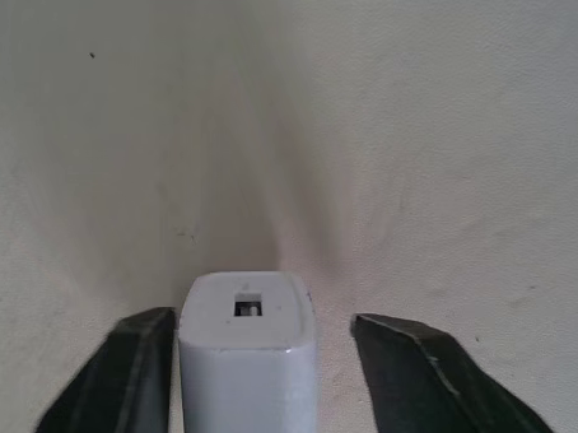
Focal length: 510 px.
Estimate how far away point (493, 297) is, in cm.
11.3
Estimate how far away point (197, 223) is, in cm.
10.8
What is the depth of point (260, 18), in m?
0.10
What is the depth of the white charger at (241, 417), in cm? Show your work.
Actual size ~ 2.3 cm
Opposite edges: (183, 419), (316, 415)
Size in pixels = sqrt((316 - 183)**2 + (419 - 415)**2) = 133 px
Distance = focal length * actual size / size in pixels = 510 * 2.3 / 133 = 8.8 cm
